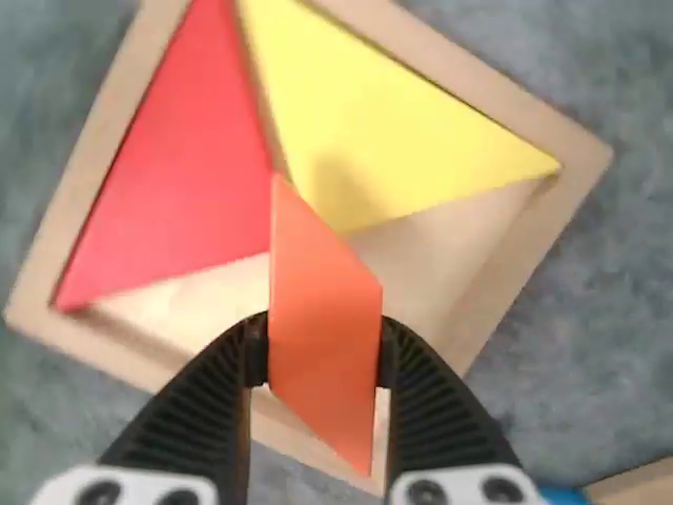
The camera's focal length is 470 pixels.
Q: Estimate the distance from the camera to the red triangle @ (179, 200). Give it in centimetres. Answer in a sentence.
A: The distance from the camera to the red triangle @ (179, 200) comes out to 12.1 cm.
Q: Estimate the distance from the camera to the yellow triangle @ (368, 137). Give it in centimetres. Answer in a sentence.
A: The distance from the camera to the yellow triangle @ (368, 137) comes out to 12.0 cm.
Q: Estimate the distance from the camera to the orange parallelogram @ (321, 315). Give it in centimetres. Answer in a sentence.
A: The distance from the camera to the orange parallelogram @ (321, 315) comes out to 10.8 cm.
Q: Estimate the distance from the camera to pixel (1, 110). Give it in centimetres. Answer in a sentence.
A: The distance from the camera to pixel (1, 110) comes out to 12.5 cm.
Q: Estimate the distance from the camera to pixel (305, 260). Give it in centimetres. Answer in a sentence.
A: The distance from the camera to pixel (305, 260) comes out to 10.5 cm.
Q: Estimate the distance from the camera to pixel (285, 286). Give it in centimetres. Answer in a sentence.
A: The distance from the camera to pixel (285, 286) comes out to 10.6 cm.
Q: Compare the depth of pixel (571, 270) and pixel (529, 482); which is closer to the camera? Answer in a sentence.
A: Of pixel (571, 270) and pixel (529, 482), nearest the camera position is pixel (529, 482).
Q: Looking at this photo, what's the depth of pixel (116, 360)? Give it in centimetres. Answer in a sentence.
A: In this image, the depth of pixel (116, 360) is roughly 13.3 cm.
